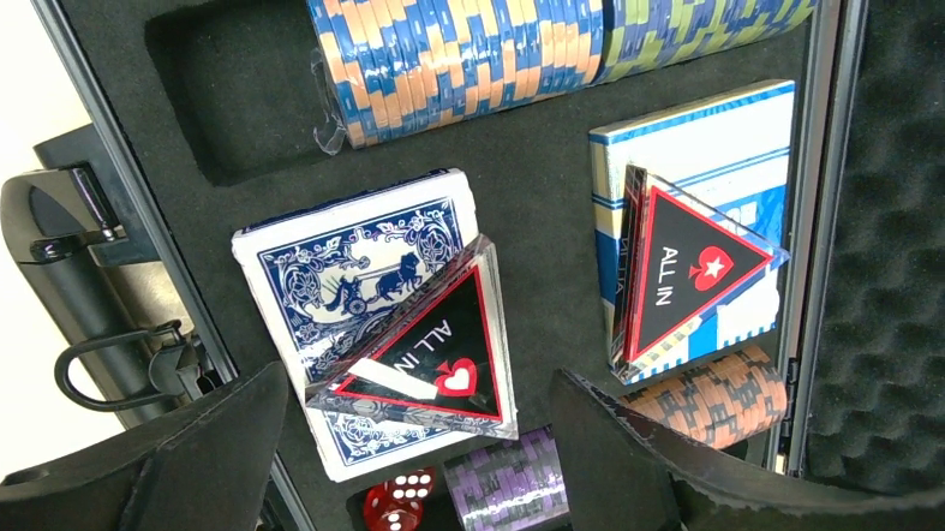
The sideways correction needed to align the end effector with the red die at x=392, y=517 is 12 millimeters to the left.
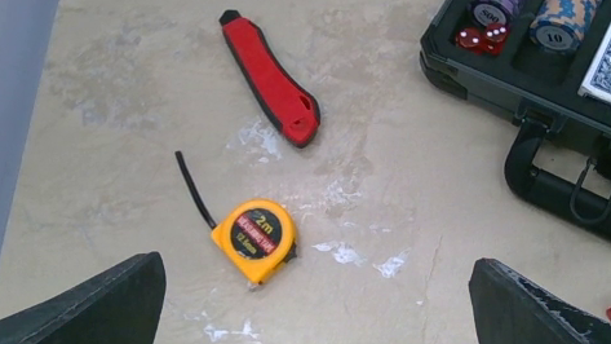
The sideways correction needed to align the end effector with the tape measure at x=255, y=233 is 61 millimeters to the left.
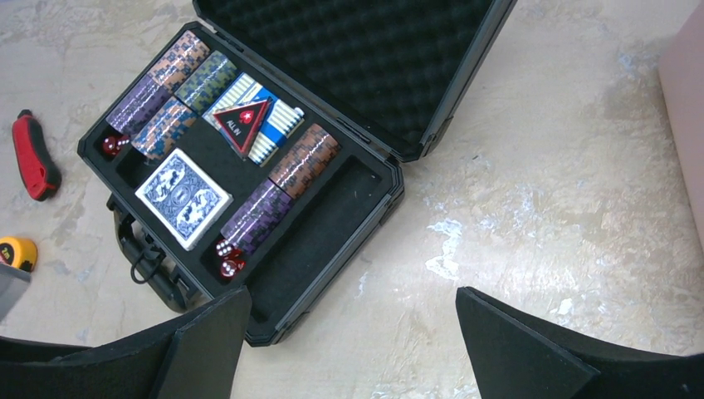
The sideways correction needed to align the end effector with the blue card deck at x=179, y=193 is 176 millimeters to the left.
